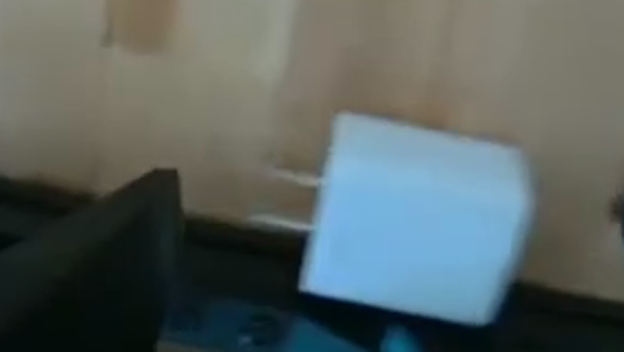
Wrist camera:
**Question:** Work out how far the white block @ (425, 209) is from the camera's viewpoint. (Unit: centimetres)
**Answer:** 15.3

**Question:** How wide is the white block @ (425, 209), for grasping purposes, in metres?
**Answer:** 0.045

